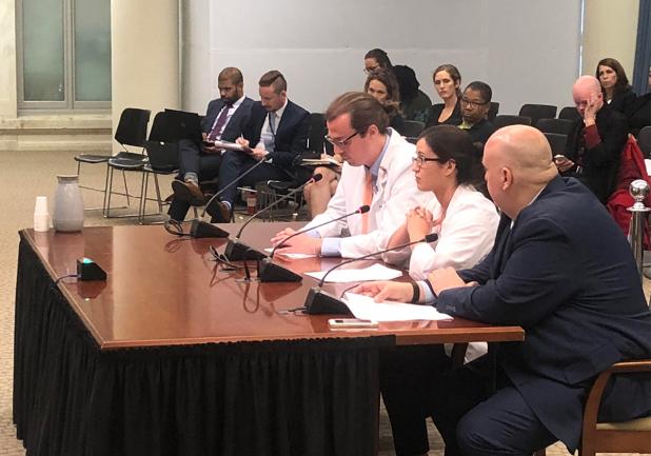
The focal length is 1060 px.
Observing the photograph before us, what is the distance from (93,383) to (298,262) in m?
1.28

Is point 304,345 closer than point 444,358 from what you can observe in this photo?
Yes

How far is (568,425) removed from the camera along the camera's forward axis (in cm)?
267

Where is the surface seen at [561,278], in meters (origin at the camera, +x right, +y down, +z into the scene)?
(0.60, 0.13, 2.66)

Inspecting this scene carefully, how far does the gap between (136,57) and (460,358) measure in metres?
9.28

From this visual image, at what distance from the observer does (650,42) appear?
10.1 m

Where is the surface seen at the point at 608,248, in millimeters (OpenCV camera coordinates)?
(717, 51, 2680)

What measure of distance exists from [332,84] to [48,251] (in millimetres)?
8201

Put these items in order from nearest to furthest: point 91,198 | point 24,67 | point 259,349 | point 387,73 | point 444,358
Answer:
1. point 259,349
2. point 444,358
3. point 387,73
4. point 91,198
5. point 24,67

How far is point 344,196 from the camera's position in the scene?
14.3 feet

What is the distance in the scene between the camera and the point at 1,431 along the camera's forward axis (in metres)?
3.91

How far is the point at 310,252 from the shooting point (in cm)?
379

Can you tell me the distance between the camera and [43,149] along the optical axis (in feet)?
47.1

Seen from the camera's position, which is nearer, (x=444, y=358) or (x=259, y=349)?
(x=259, y=349)

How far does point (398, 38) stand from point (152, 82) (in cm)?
283

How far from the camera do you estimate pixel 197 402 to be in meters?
2.51

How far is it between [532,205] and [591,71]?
325 inches

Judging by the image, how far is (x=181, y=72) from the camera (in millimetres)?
12078

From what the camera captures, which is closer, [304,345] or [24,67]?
[304,345]

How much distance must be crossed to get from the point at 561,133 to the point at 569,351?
5.55 m

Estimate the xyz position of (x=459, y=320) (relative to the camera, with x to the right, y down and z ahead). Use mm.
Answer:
(349, 241, 2746)

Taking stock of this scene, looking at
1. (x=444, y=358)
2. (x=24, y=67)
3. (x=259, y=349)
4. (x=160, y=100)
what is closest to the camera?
(x=259, y=349)

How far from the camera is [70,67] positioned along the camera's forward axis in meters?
14.3
